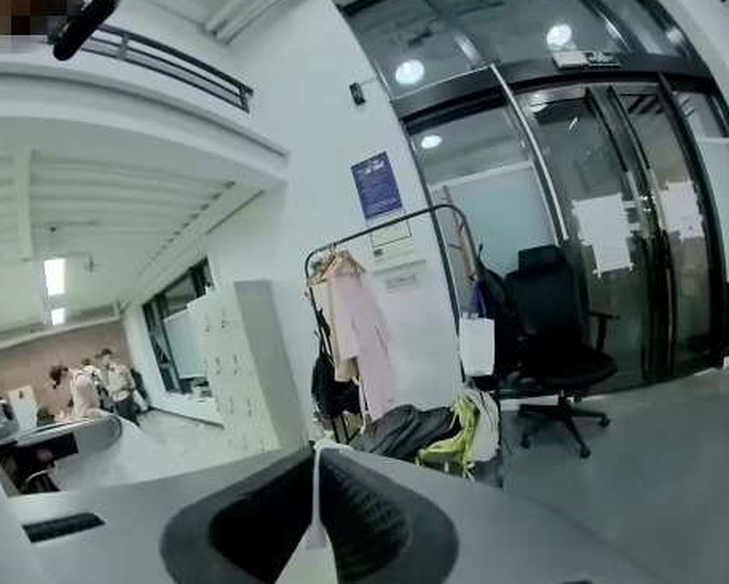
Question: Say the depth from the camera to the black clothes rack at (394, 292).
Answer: I'd say 184.8 cm.

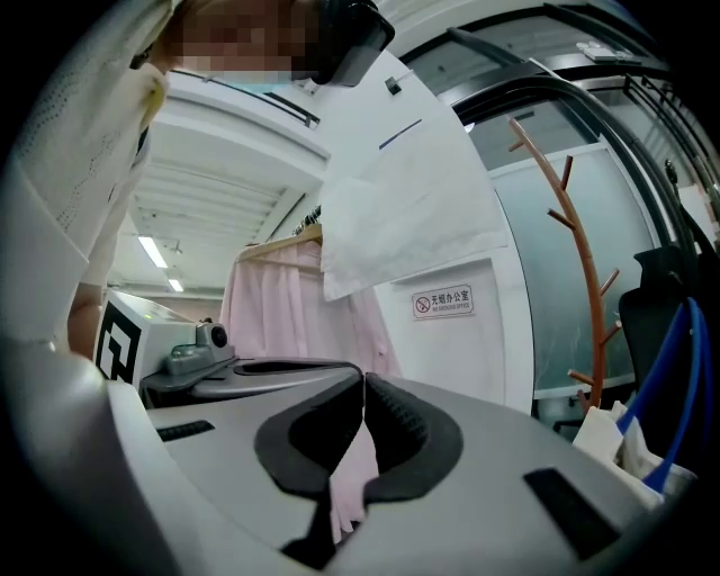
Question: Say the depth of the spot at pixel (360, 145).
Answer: I'd say 100.1 cm.

